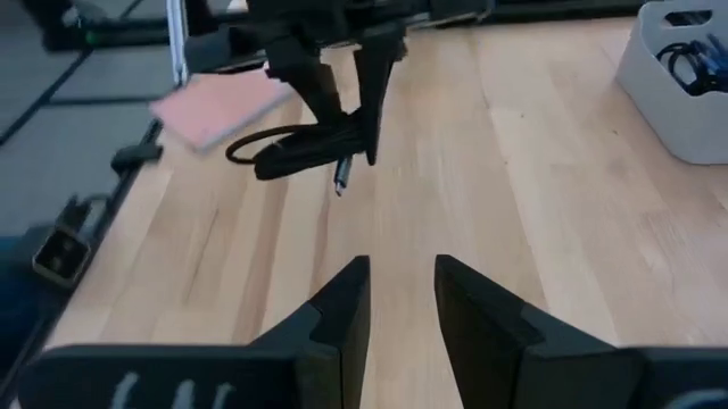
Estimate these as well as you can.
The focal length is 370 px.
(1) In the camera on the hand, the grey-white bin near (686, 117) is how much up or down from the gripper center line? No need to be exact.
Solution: Up by 13 millimeters
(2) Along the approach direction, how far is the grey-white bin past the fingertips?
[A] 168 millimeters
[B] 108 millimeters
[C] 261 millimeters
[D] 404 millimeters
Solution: C
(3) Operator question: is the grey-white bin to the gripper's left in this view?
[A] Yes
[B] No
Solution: B
